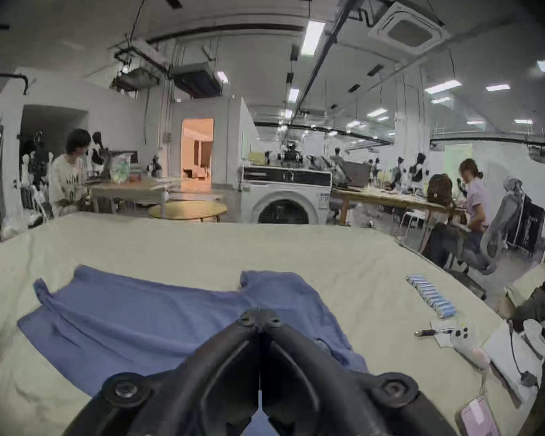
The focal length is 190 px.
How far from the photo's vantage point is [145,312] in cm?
29.2

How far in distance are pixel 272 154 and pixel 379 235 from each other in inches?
71.91

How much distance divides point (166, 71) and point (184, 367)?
6434mm

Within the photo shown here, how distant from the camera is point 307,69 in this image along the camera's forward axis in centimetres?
624.7

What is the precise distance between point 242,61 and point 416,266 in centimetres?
818.4

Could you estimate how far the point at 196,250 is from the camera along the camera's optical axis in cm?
59.7

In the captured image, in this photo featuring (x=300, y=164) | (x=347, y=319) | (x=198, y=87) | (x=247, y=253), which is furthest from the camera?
(x=198, y=87)

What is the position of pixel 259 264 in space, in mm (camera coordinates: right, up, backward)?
(-36, -135, -547)

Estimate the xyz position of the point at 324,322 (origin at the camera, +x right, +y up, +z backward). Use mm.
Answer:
(101, -196, -323)

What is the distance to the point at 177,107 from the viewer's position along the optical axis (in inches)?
206.61

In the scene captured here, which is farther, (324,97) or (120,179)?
(324,97)

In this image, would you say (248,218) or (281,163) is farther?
(281,163)

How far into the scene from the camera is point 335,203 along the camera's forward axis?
1.332m

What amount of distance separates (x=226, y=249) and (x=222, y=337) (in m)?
0.578

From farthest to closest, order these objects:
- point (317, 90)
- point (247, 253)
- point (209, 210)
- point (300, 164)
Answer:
1. point (317, 90)
2. point (300, 164)
3. point (209, 210)
4. point (247, 253)

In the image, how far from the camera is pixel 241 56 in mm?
5441

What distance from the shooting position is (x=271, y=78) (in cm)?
659.3

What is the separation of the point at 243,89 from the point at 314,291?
8589 millimetres

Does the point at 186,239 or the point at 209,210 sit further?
the point at 209,210

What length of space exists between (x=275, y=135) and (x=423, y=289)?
8.164 metres

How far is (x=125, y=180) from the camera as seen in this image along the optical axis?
3.362 ft

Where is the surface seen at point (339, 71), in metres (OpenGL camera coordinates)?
(2.791, 5.869, -6.100)

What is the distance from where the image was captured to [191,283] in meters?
0.415
